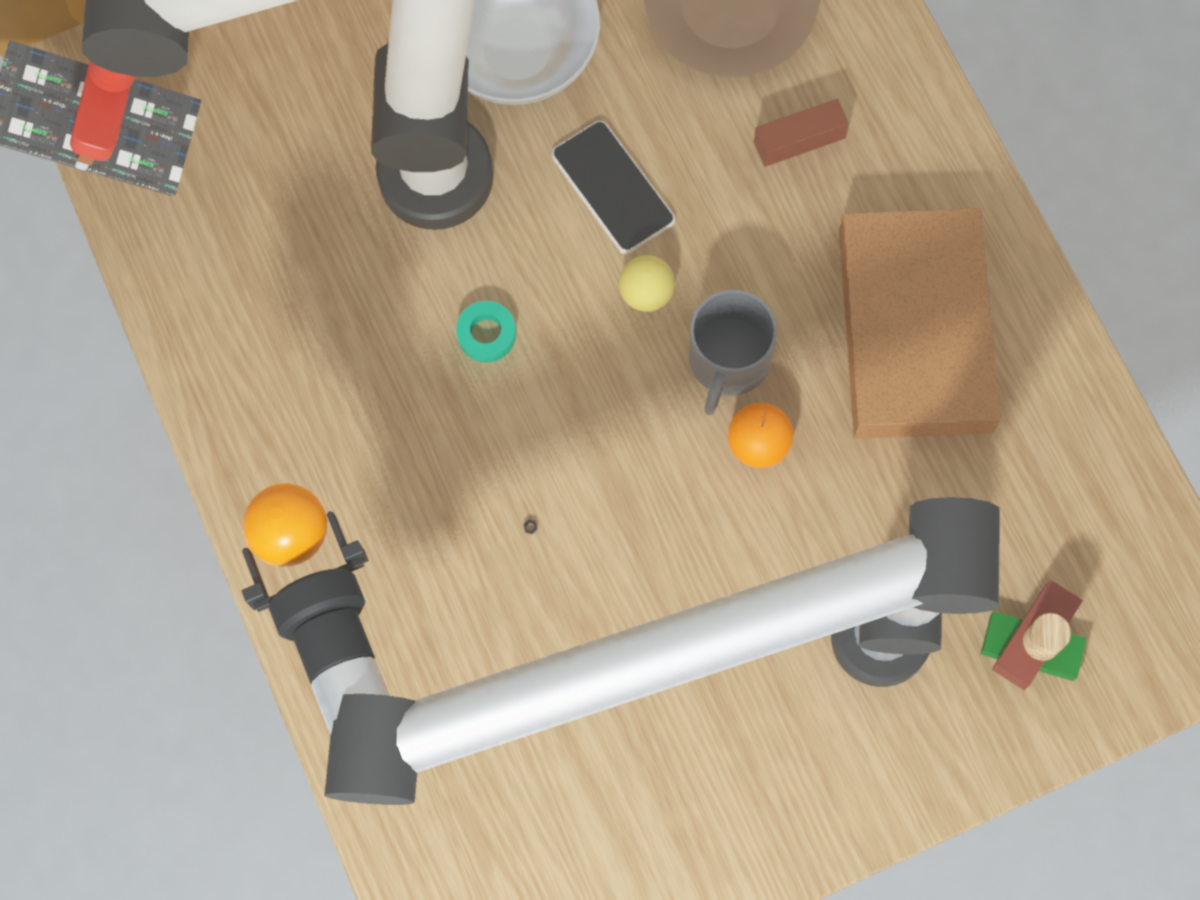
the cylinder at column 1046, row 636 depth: 1.92 metres
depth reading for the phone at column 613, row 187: 2.15 metres
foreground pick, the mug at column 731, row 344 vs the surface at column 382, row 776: The surface at column 382, row 776
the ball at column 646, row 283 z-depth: 2.07 metres
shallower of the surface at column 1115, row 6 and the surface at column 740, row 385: The surface at column 740, row 385
